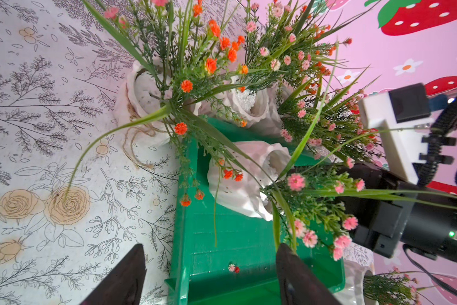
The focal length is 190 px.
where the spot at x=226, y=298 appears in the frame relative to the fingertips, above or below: below
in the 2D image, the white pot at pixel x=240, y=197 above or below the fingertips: above
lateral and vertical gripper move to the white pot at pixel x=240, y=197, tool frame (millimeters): 32 to the right / 66 down
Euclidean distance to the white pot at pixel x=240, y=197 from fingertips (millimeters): 131
